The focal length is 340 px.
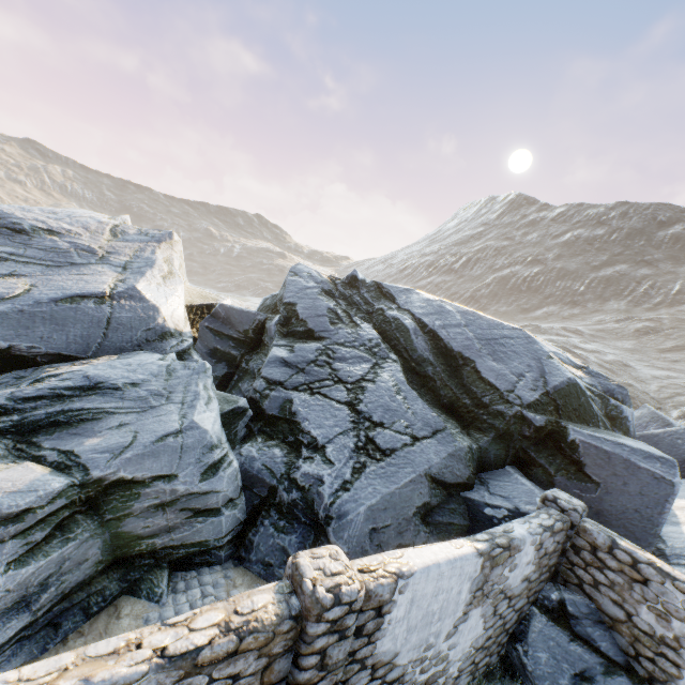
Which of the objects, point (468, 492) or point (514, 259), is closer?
point (468, 492)

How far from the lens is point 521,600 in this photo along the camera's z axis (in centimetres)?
652

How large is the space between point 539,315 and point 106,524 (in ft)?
236

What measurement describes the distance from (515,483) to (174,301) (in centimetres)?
1223

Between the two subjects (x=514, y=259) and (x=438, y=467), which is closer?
(x=438, y=467)

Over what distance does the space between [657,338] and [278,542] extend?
2295 inches

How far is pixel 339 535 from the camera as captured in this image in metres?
6.84

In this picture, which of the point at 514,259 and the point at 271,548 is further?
the point at 514,259

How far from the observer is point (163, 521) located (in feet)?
21.3

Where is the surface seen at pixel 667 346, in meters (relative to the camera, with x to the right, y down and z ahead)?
(41.46, 0.48, 43.72)

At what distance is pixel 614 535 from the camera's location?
6.59 meters

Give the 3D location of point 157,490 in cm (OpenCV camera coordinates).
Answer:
(-337, 271, 625)

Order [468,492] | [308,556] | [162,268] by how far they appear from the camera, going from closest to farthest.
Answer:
1. [308,556]
2. [468,492]
3. [162,268]

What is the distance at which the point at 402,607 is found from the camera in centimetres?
439

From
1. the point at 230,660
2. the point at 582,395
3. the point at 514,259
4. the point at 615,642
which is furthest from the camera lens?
the point at 514,259

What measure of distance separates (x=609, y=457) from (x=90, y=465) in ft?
37.0

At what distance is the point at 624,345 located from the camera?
45.4 m

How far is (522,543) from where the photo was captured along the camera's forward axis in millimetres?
5934

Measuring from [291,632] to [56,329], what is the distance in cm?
960

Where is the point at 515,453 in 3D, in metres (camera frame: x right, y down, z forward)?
(4.81, 3.08, 9.53)

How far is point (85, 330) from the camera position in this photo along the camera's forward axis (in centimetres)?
951

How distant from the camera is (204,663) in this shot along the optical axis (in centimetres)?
295

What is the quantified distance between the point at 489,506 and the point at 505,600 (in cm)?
260
